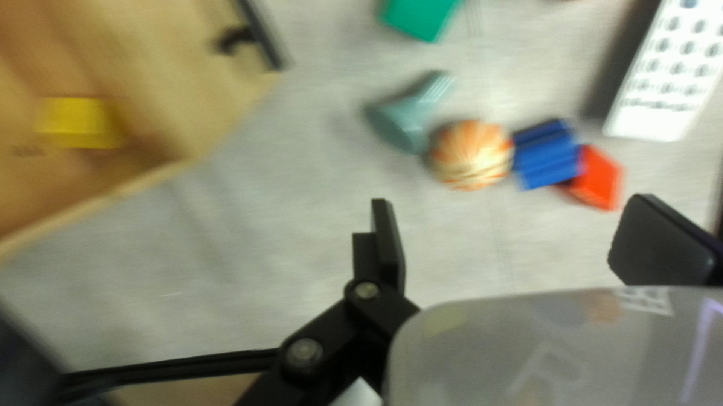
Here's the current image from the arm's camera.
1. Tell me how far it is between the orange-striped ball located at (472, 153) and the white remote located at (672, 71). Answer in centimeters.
12.9 cm
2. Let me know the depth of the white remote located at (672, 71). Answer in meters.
0.251 m
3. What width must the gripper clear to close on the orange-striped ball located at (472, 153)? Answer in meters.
0.061 m
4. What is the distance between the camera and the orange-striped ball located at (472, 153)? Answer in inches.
11.1 in
